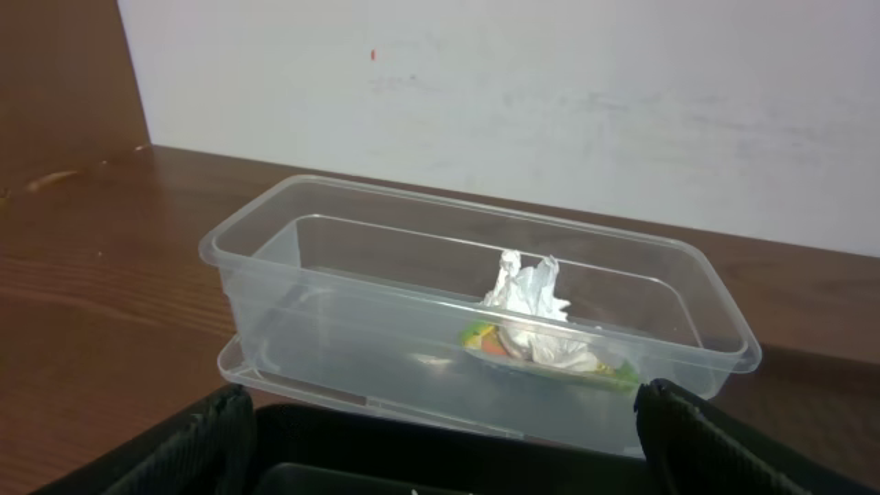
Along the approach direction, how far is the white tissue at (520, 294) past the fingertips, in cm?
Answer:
21.1
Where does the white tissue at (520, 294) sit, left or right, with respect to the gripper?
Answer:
right
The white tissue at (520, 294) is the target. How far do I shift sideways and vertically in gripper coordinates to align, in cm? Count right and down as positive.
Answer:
[5.8, 10.4]
